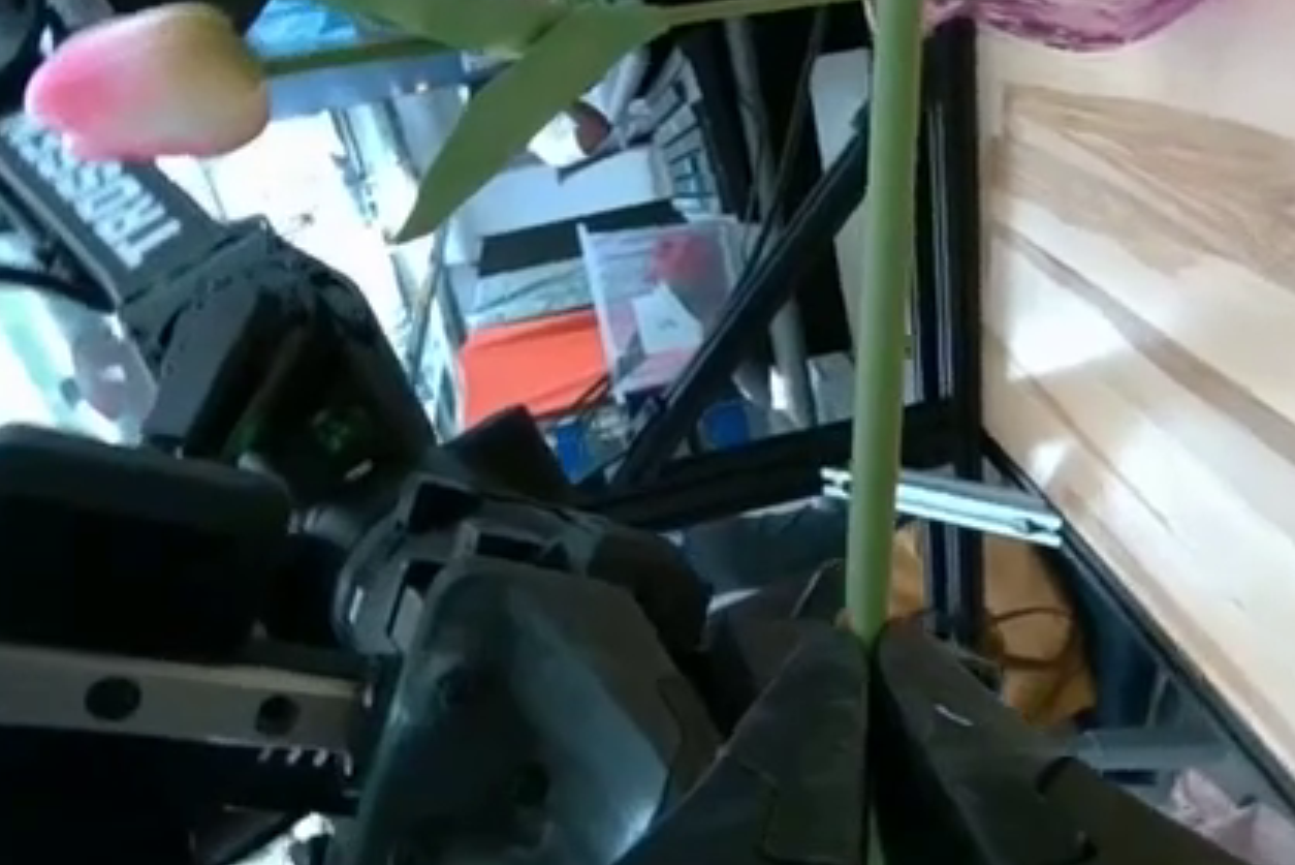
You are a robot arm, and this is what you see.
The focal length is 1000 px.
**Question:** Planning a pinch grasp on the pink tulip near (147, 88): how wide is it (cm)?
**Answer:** ~2.9 centimetres

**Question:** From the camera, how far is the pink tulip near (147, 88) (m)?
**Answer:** ~0.210 metres

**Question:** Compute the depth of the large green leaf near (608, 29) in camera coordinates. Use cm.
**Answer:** ~26.3 centimetres

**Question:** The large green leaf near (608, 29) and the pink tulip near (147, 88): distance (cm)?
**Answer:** ~11.1 centimetres

